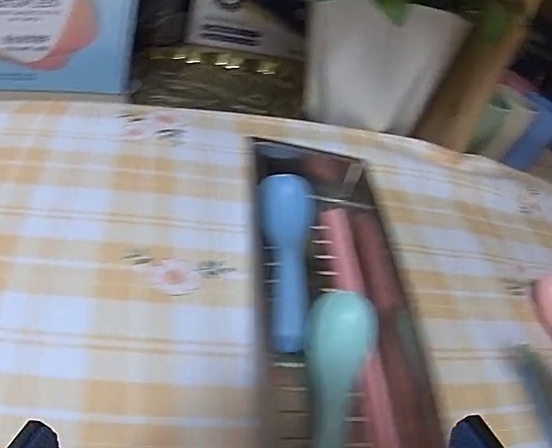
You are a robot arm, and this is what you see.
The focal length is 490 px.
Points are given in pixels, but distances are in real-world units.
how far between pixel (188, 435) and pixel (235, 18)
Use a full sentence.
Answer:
The distance separating pixel (188, 435) and pixel (235, 18) is roughly 58.8 cm.
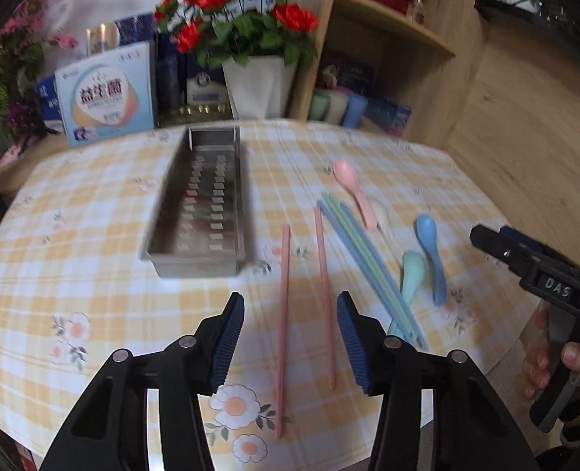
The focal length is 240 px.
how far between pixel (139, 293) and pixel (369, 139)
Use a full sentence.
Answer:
The distance separating pixel (139, 293) and pixel (369, 139) is roughly 59.2 cm.
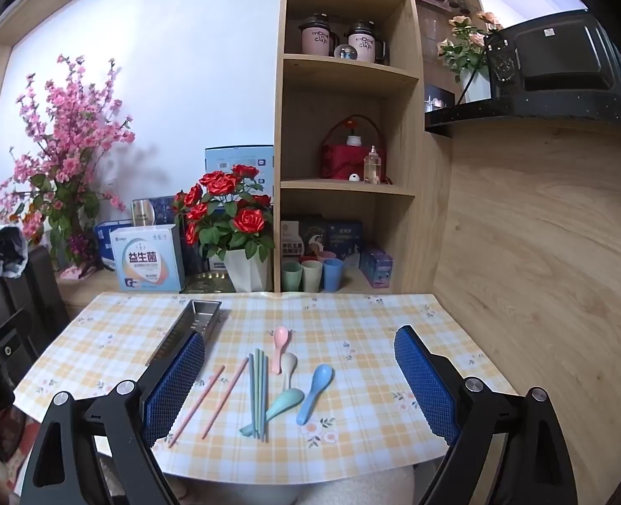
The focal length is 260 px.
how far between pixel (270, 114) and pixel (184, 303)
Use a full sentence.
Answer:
The distance separating pixel (270, 114) and pixel (184, 303) is roughly 78.7 cm.
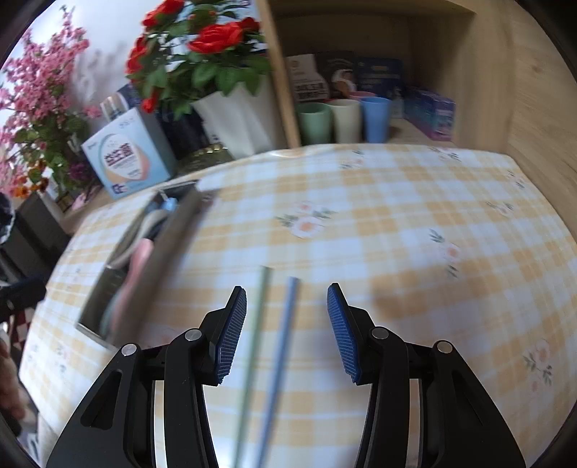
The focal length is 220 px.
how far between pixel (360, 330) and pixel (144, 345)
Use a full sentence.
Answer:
The distance separating pixel (360, 330) and pixel (144, 345) is roughly 23.3 cm.
